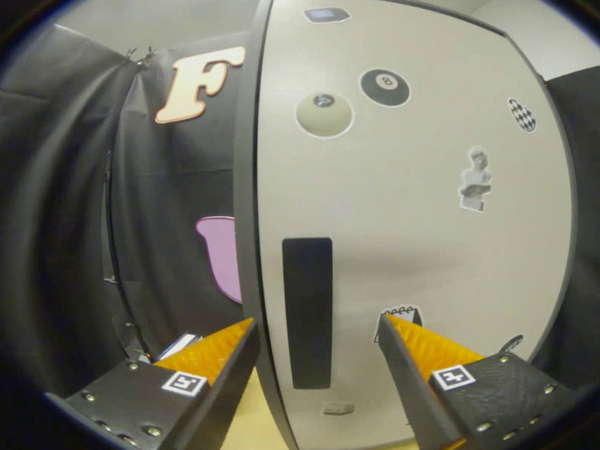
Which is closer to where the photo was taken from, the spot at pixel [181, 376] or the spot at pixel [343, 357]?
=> The spot at pixel [181, 376] sits closer.
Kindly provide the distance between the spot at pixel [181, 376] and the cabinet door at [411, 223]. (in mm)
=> Around 171 millimeters.
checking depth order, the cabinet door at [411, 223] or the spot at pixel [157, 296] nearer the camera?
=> The cabinet door at [411, 223] sits closer.
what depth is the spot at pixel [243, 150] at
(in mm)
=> Roughly 161 millimeters.
